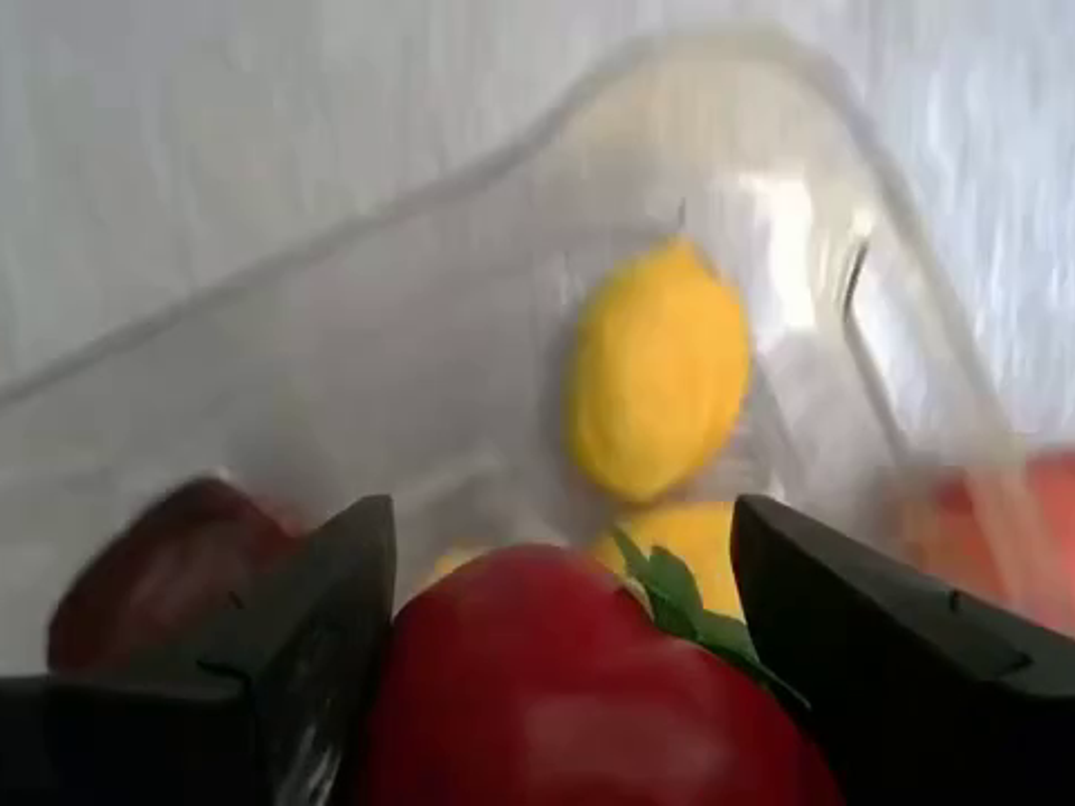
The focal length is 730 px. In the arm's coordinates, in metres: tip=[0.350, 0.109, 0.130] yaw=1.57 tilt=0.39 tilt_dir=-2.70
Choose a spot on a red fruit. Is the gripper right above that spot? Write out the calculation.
Red fruit: at (549, 704)
Where the gripper would land: (560, 528)
Gap right in the image: about 0.002 m
Gap up in the image: about -0.009 m
Image right, in the arm's axes = (cos(yaw), sin(yaw)) = (cos(1.57), sin(1.57)) = (0.001, 1.000)
Image up, in the arm's axes = (-sin(yaw), cos(yaw)) = (-1.000, 0.001)
Move = gap right * image right + gap up * image up = 0.002 * (0.001, 1.000) + (-0.009) * (-1.000, 0.001) = (0.009, 0.002) m
Goal = tip + move = (0.350, 0.109) + (0.009, 0.002) = (0.359, 0.111) m
Length of the move = sqrt(0.009^2 + 0.002^2) = 0.009 m
Lined up (within 0.02 m)? 0.009 < 0.02, so yes
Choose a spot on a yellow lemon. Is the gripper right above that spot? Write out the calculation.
Yellow lemon: at (659, 350)
Where the gripper would land: (560, 528)
Gap right in the image: about 0.019 m
Gap up in the image: about 0.033 m
Image right, in the arm's axes = (cos(yaw), sin(yaw)) = (cos(1.57), sin(1.57)) = (0.001, 1.000)
Image up, in the arm's axes = (-sin(yaw), cos(yaw)) = (-1.000, 0.001)
Move = gap right * image right + gap up * image up = 0.019 * (0.001, 1.000) + 0.033 * (-1.000, 0.001) = (-0.033, 0.019) m
Goal = tip + move = (0.350, 0.109) + (-0.033, 0.019) = (0.317, 0.128) m
Length of the move = sqrt((-0.033)^2 + 0.019^2) = 0.038 m
Lined up (within 0.02 m)? 0.038 >= 0.02, so no
